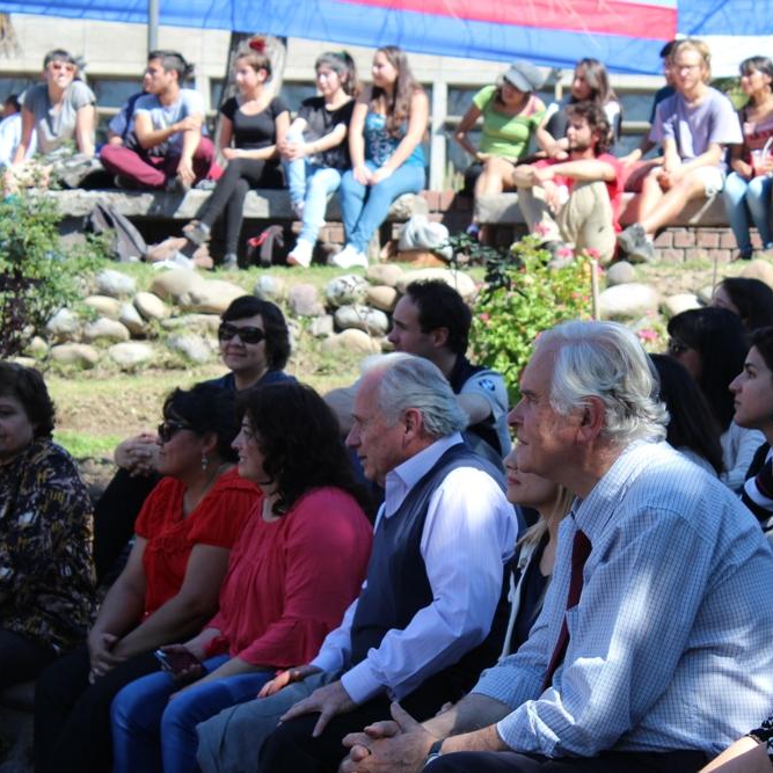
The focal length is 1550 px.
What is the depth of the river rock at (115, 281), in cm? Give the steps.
Endpoints: (95, 279), (136, 289)
Real size ≈ 30.7 cm
Apparent size = √((136 - 95)² + (289 - 279)²) = 42 px
Depth = focal length · real size / apparent size = 1550 · 30.7 / 42 = 1133.0 cm
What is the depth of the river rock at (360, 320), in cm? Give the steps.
Endpoints: (332, 315), (388, 324)
Real size ≈ 39.8 cm
Apparent size = √((388 - 332)² + (324 - 315)²) = 57 px
Depth = focal length · real size / apparent size = 1550 · 39.8 / 57 = 1082.3 cm
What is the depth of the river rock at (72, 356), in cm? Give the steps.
Endpoints: (51, 350), (99, 359)
Real size ≈ 34.3 cm
Apparent size = √((99 - 51)² + (359 - 350)²) = 49 px
Depth = focal length · real size / apparent size = 1550 · 34.3 / 49 = 1085.0 cm
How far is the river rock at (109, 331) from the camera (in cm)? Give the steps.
Endpoints: (83, 330), (130, 333)
Real size ≈ 33.5 cm
Apparent size = √((130 - 83)² + (333 - 330)²) = 47 px
Depth = focal length · real size / apparent size = 1550 · 33.5 / 47 = 1104.8 cm
